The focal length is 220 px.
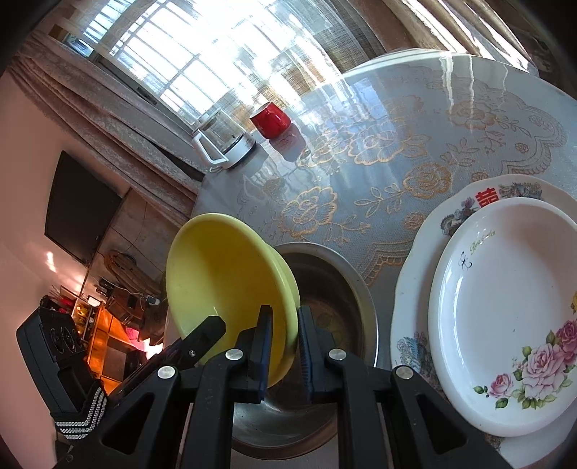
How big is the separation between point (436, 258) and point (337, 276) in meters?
0.072

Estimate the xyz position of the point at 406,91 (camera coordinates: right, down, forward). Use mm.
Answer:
(244, -319, 303)

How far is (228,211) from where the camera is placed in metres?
0.458

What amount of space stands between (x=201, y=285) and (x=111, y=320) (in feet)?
8.840

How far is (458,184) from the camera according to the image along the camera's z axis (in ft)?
0.540

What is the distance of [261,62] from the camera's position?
73.7 cm

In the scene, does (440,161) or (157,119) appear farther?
(157,119)

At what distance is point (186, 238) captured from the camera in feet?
0.484

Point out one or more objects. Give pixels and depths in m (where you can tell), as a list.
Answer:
- steel bowl [343, 299]
- kettle [224, 144]: 0.579 m

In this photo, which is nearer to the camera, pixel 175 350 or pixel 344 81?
pixel 175 350

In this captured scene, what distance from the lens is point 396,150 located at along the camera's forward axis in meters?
0.246

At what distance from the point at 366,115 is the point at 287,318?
40.4 centimetres

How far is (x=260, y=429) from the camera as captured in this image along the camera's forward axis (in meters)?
0.126

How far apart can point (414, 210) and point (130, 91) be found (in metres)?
1.213

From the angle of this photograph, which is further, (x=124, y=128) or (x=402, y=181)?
(x=124, y=128)

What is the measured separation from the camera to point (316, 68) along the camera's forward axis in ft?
2.485

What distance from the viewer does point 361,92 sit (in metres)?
0.411

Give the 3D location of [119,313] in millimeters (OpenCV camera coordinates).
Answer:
(-1683, 628, 1737)
